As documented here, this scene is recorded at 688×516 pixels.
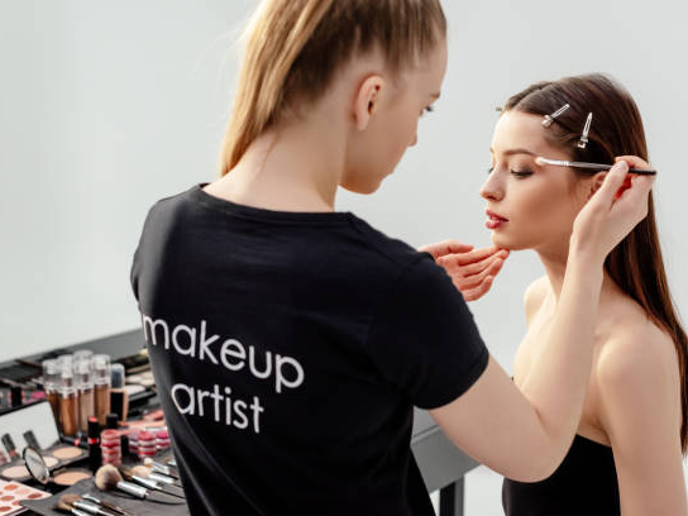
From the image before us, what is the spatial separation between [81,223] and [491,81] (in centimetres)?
180

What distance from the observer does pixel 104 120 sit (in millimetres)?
3193

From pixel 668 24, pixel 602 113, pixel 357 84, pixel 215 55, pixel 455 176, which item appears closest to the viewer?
pixel 357 84

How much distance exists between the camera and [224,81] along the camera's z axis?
354 cm

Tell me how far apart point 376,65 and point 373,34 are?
23 millimetres

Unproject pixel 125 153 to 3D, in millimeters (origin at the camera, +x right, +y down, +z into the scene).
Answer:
(-958, -458, 3286)

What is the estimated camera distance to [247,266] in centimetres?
59

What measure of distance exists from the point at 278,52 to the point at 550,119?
1.54ft

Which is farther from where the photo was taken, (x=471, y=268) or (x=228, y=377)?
(x=471, y=268)

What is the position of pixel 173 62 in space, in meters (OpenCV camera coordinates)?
(-0.76, -0.88, 3.36)

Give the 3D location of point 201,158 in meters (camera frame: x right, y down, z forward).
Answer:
(-0.66, -0.46, 3.49)

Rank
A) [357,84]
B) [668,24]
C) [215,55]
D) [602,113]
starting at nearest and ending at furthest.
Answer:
[357,84] < [602,113] < [668,24] < [215,55]

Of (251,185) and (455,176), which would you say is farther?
(455,176)

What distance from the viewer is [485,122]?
2.70 metres

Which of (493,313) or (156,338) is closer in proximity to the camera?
(156,338)

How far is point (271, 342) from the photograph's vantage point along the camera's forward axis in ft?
1.93

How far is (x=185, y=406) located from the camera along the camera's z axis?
67 cm

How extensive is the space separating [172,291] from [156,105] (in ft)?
9.41

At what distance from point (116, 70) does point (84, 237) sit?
28.8 inches

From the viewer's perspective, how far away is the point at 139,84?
3285 mm

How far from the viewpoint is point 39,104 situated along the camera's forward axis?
3005 mm

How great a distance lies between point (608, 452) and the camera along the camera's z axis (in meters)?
0.95

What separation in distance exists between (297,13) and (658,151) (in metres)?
1.90
